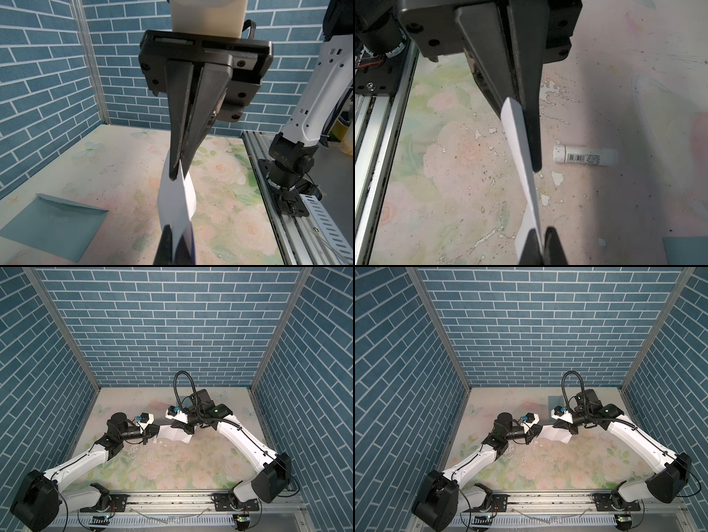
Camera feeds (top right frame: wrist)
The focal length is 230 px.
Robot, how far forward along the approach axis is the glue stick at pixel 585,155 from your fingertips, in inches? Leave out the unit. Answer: 8.8
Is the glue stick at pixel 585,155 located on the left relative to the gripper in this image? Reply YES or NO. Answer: NO
